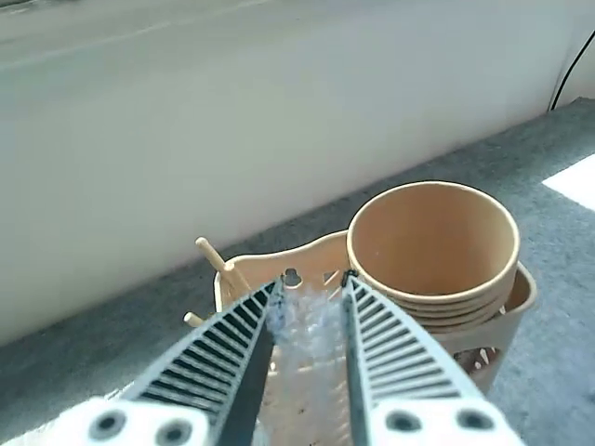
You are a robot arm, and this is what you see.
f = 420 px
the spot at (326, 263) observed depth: 9.7 inches.
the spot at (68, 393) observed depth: 14.3 inches.
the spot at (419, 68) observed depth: 18.0 inches.
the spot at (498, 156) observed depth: 21.2 inches.
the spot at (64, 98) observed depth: 12.5 inches.
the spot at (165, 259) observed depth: 17.7 inches.
